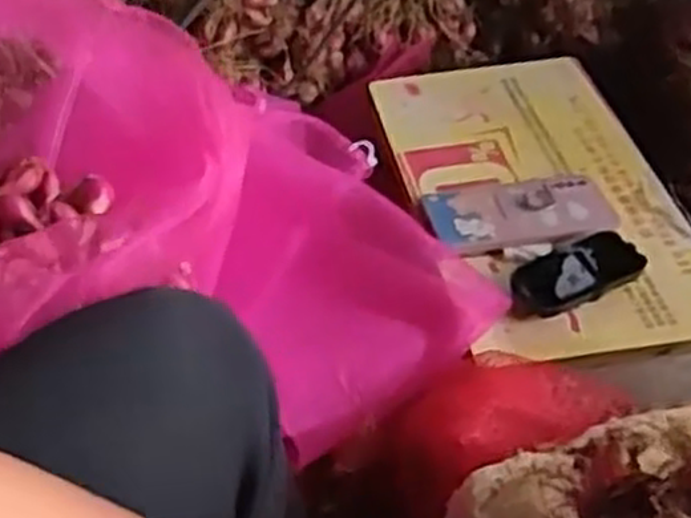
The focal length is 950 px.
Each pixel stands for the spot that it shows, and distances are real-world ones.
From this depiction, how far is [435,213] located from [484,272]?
0.244 ft

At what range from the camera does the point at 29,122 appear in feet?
3.373

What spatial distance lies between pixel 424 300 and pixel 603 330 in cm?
15.1

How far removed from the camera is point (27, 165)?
631 millimetres

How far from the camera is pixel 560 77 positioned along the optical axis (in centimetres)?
111.9

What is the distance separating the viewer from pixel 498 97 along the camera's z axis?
3.613 feet

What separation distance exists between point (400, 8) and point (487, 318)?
0.513 meters

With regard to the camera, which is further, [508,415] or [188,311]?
[508,415]

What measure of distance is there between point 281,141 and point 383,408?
0.274 m

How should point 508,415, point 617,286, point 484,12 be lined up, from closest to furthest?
point 508,415, point 617,286, point 484,12

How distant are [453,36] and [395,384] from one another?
2.001 ft

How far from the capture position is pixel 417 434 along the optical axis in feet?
2.365

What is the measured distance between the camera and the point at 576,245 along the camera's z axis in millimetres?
902

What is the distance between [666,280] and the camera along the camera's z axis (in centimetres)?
90.8

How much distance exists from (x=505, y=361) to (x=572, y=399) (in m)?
0.074

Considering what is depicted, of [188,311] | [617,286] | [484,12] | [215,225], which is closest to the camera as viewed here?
[188,311]

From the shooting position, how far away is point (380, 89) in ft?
3.630

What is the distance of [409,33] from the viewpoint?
1.211 metres

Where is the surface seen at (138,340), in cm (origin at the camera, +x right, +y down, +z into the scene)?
(-9.9, 4.0, 45.0)

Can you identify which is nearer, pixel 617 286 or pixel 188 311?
pixel 188 311

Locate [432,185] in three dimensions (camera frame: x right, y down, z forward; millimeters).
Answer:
(84, -74, 984)

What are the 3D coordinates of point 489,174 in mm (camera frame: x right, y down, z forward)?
(142, -86, 1005)
